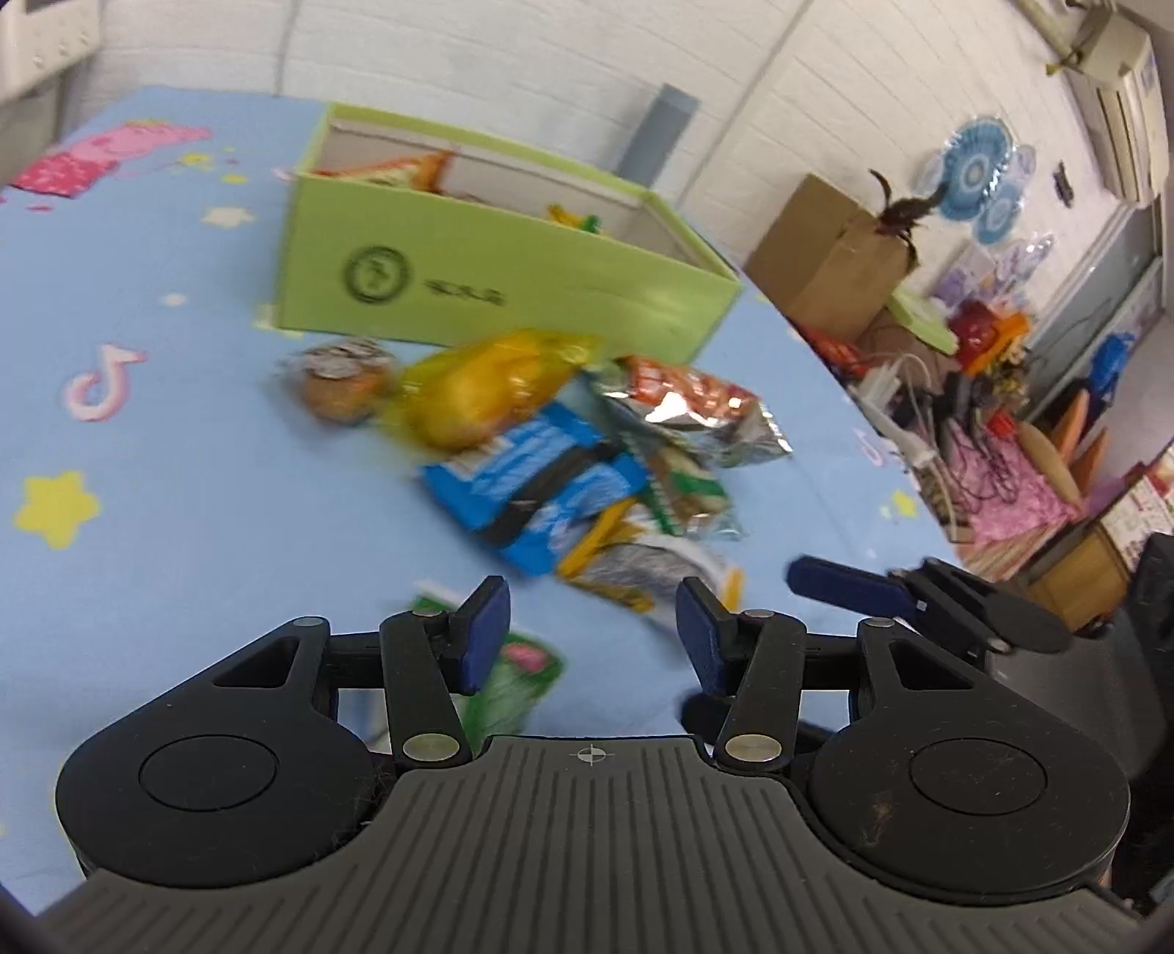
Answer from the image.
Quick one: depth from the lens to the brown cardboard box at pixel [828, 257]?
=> About 866 mm
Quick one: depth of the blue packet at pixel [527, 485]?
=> About 237 mm
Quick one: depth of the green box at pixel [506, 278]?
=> About 291 mm
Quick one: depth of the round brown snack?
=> About 220 mm
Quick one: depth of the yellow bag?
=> About 239 mm
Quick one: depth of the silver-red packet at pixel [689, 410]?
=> About 290 mm
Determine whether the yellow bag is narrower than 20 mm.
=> No
